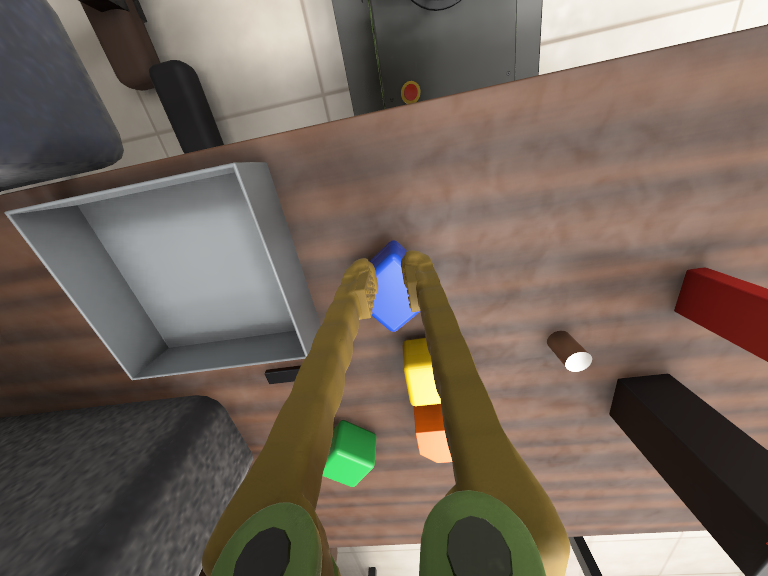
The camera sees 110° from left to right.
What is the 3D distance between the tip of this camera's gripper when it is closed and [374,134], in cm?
13.6

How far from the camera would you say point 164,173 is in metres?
0.250

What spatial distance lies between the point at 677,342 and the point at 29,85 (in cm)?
67.7

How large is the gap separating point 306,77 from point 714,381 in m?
1.141

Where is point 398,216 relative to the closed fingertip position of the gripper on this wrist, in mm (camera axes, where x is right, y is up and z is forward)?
(10, 60, 86)

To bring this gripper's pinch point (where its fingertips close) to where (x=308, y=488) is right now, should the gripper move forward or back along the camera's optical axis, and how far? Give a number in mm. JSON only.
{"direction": "back", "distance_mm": 111}

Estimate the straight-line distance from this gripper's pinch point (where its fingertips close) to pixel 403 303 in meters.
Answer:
0.075

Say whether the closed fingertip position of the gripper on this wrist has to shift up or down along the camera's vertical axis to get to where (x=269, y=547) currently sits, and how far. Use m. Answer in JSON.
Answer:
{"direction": "down", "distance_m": 0.053}

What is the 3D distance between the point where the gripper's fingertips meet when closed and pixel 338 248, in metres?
0.118

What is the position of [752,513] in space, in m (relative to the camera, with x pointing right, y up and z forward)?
(0.285, -0.174, 0.208)

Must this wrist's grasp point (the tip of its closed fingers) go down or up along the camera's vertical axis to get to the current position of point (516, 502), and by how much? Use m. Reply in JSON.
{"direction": "down", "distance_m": 0.046}

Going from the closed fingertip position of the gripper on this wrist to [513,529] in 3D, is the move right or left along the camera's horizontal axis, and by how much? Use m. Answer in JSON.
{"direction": "right", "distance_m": 0.017}

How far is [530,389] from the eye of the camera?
0.348 metres

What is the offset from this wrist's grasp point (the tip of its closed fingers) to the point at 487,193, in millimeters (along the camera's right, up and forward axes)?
(92, 78, 74)

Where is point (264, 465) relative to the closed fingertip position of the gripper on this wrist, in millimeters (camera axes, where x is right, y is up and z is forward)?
(-31, -50, -111)

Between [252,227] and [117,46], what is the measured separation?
1011 millimetres

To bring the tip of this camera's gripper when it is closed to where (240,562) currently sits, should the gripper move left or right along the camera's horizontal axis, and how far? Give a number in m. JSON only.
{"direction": "left", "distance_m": 0.027}

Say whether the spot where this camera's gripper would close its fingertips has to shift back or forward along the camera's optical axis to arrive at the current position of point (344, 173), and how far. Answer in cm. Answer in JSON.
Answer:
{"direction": "forward", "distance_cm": 7.1}

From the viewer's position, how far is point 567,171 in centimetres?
23.8

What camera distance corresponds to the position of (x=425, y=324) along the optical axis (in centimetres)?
10.5
